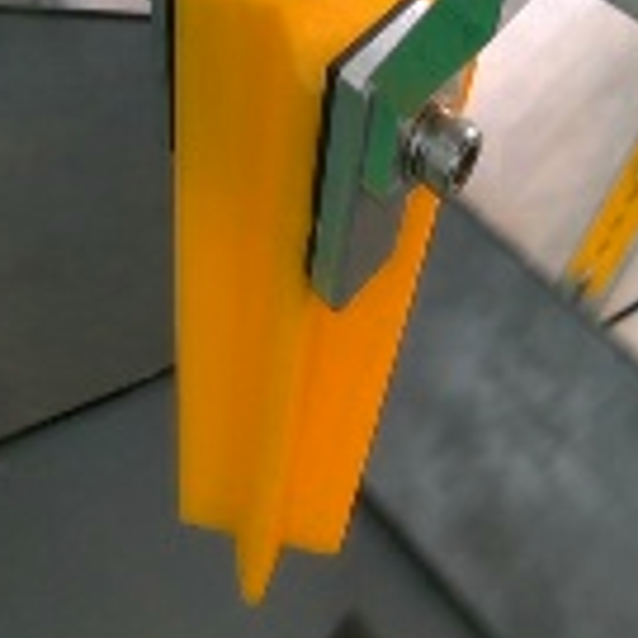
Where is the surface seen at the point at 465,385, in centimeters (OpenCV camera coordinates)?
(11.6, 4.0, 61.5)

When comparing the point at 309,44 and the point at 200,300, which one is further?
the point at 200,300

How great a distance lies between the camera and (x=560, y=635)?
1.808 ft

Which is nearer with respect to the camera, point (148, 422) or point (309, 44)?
point (309, 44)

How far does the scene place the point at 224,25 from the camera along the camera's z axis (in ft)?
0.44

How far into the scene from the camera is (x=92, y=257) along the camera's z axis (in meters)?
0.52

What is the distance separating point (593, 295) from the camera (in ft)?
2.22

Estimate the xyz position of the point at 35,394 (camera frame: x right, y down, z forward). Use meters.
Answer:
(-0.190, 0.038, 0.478)

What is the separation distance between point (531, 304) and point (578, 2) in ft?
0.69

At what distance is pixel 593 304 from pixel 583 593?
0.20 metres

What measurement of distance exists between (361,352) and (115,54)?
0.43 metres

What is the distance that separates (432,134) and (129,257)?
45.4 cm

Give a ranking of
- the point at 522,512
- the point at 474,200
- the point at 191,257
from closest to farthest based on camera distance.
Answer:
the point at 191,257 < the point at 522,512 < the point at 474,200

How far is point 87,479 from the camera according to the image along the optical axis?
477 millimetres

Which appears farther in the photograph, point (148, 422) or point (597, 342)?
point (597, 342)

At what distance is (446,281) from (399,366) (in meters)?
0.07

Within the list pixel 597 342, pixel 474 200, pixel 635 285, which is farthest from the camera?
pixel 474 200

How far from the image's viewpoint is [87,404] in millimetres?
514

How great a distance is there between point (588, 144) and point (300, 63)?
2.027 ft

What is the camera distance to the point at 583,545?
570 millimetres

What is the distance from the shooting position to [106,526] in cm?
46.0

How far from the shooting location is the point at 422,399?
0.61 m

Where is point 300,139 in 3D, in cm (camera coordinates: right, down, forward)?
(-0.4, -2.5, 14.0)
